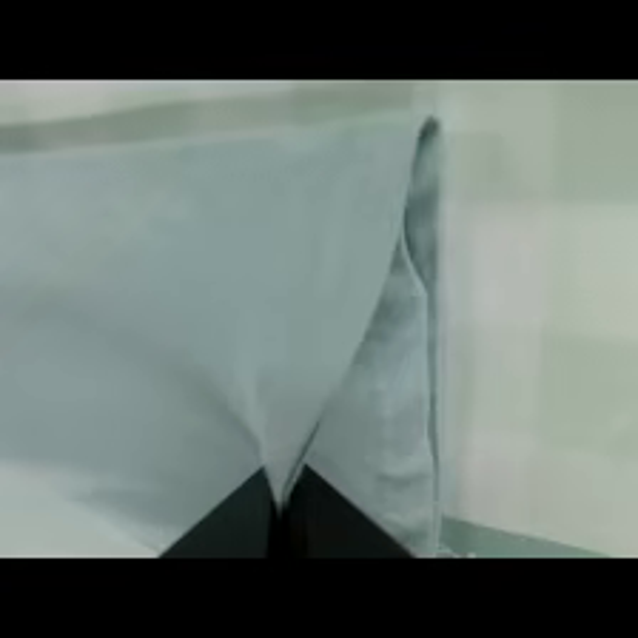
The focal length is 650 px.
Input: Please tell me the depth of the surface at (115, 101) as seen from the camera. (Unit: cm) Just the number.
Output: 24.4
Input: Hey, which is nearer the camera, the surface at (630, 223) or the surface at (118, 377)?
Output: surface at (630, 223)
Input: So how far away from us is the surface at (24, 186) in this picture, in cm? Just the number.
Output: 26.9
